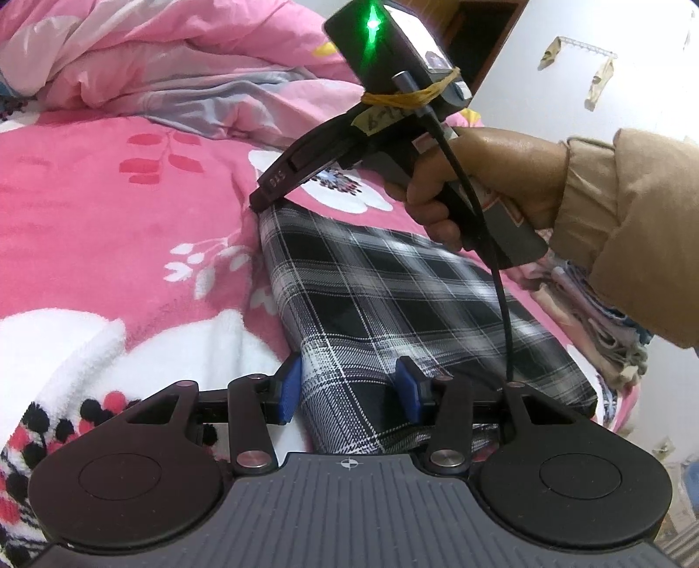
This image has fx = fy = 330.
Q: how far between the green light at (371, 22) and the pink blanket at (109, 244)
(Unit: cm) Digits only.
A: 19.6
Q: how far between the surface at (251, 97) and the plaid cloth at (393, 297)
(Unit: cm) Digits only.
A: 40.1
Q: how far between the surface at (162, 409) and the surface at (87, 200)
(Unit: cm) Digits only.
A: 21.5
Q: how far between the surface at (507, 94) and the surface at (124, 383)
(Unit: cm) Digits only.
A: 222.8
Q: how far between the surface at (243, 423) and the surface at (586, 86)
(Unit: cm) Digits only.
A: 200.0
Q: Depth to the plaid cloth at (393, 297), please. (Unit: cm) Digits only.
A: 21.4
